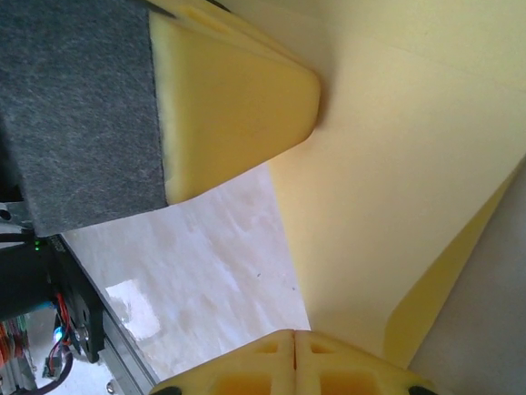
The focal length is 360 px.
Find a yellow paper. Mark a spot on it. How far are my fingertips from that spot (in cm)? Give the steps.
Where the fingertips would meet: at (293, 349), depth ≈ 9.3 cm
Yellow paper: at (416, 139), depth ≈ 7.4 cm
Ahead = object depth - fingertip depth = 7.4 - 9.3 = -1.9 cm
Right of the fingertips ≈ 2.5 cm
Down from the fingertips ≈ -5.1 cm
Distance = √(ahead² + right² + down²) = √((-1.9)² + 2.5² + (-5.1)²) = 6.0 cm
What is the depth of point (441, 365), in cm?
8.0
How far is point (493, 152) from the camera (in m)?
0.065
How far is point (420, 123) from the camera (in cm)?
7.3
